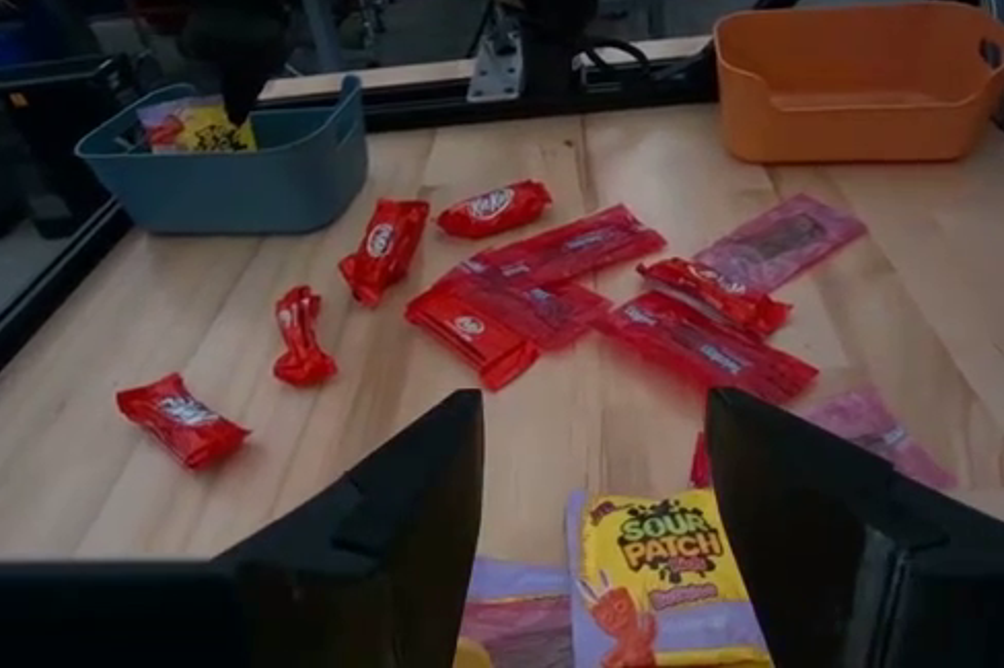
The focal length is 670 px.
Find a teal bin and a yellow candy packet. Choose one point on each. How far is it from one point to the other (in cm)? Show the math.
Teal bin: at (282, 188), depth ≈ 48.3 cm
Yellow candy packet: at (661, 605), depth ≈ 24.1 cm
Difference across the image ≈ 29.8 cm
Depth difference = 48.3 - 24.1 = 24.2 cm
Distance = √(difference across the image² + depth difference²) = √(29.8² + 24.2²) = 38.4 cm
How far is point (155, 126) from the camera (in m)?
0.532
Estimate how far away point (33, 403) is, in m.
0.400
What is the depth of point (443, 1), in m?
3.851
